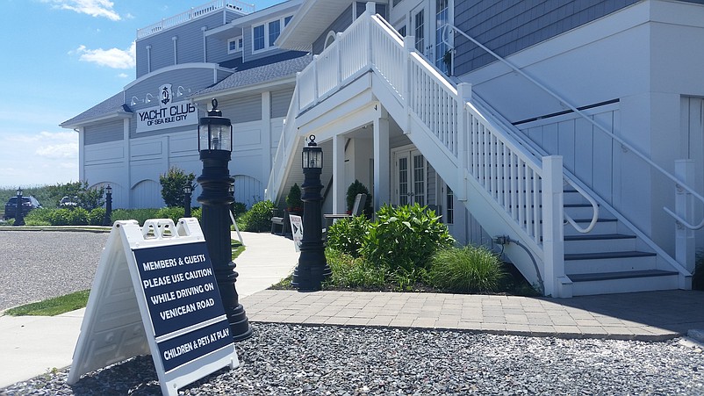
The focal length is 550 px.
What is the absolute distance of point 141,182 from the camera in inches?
1137

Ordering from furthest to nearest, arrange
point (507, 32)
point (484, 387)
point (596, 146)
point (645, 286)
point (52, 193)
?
1. point (52, 193)
2. point (507, 32)
3. point (596, 146)
4. point (645, 286)
5. point (484, 387)

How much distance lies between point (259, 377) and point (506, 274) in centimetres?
395

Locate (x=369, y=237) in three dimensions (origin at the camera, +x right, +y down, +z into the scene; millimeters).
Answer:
(260, 571, 7887)

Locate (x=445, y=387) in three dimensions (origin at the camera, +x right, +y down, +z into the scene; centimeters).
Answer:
(62, 127, 364)

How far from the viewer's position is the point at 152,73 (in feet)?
93.8

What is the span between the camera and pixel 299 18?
17281 mm

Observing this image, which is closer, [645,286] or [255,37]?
[645,286]

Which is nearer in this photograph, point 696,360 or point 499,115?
point 696,360

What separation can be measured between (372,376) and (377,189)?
6.32m

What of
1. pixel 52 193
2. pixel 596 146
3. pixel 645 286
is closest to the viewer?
pixel 645 286

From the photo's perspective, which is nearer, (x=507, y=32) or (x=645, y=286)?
(x=645, y=286)

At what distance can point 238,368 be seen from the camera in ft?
13.7

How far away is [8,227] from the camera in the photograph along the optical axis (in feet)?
81.0

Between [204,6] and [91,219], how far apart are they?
13.9m

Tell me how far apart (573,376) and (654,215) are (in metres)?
4.30

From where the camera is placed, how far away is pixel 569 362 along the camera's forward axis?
4070mm

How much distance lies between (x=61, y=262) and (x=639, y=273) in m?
10.8

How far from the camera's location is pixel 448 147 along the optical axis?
797cm

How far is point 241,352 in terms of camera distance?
4.53 m

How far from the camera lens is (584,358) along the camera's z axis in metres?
4.15

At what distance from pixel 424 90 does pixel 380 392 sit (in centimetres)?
582

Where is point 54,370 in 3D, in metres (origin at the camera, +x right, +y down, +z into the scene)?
(-2.24, 1.30, 4.11)
